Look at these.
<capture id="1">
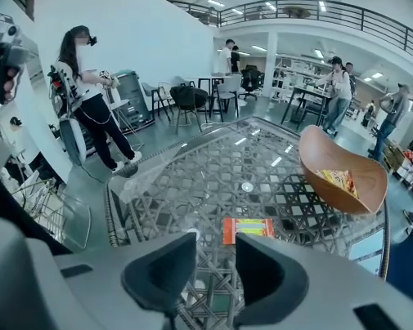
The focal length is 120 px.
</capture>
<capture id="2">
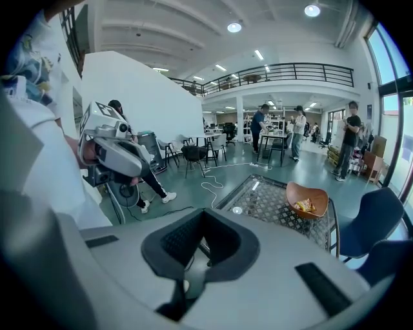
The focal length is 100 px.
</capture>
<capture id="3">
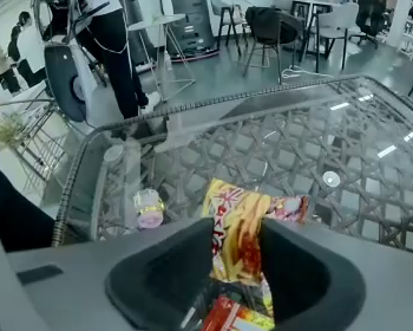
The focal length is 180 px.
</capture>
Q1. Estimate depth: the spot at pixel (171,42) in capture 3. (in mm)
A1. 1890

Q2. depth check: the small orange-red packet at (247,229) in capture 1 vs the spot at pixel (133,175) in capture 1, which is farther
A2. spot at pixel (133,175) in capture 1

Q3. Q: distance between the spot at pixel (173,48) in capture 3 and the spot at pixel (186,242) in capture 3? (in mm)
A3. 2422

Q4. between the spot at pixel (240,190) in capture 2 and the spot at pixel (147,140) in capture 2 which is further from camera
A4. spot at pixel (147,140) in capture 2

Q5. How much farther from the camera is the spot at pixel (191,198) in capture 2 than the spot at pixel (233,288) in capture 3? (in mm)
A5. 1357

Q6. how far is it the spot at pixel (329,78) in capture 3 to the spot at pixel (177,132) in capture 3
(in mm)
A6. 337

